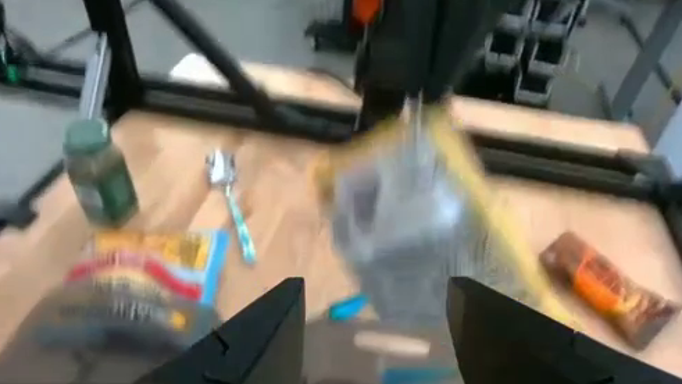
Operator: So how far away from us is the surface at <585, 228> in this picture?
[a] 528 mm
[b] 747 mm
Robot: a
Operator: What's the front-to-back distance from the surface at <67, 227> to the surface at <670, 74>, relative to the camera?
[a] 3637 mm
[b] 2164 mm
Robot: b
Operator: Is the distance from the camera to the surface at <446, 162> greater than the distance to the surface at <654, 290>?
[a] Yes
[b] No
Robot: b
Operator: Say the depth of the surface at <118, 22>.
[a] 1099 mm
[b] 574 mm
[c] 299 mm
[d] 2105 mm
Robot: b
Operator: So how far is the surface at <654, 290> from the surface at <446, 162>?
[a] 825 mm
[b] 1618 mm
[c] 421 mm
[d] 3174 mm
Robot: c
